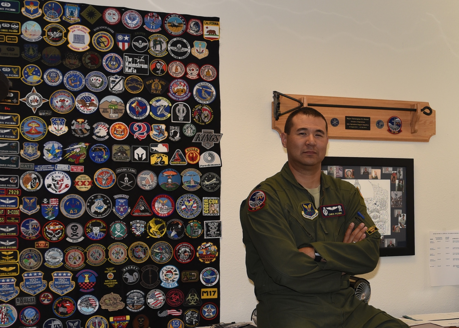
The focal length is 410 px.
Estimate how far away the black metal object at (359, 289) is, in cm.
195.4
